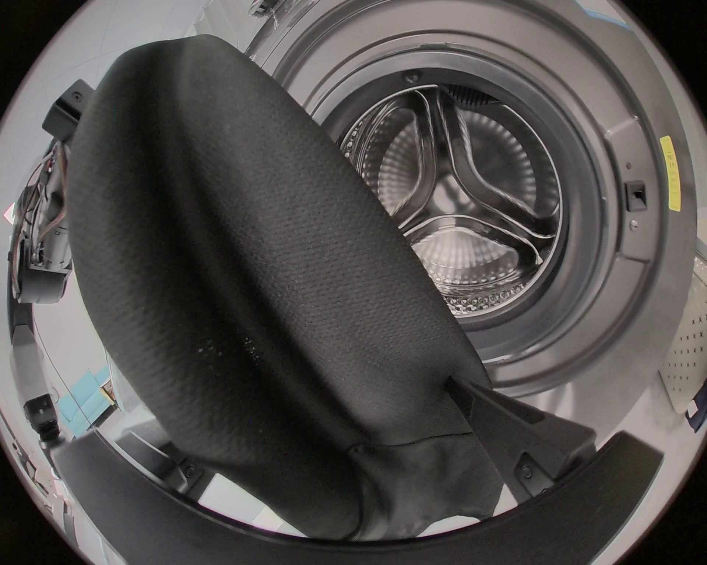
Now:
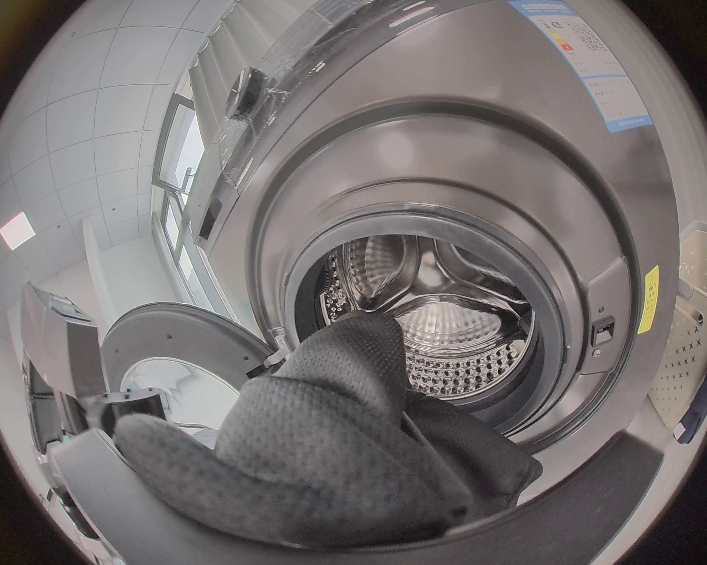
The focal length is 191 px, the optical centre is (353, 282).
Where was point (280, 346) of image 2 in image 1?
hidden
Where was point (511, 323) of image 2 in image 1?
[529, 260]
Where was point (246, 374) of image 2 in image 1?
hidden
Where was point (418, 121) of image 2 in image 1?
out of view
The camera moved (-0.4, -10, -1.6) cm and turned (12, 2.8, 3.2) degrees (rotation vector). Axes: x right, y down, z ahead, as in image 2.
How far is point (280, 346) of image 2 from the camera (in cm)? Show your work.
Same point in image 1: hidden, so can't triangulate
Depth ≈ 30.9 cm
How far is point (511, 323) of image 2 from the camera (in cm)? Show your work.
Same point in image 1: (529, 260)
Lens distortion: too large to triangulate
Depth ≈ 36.8 cm
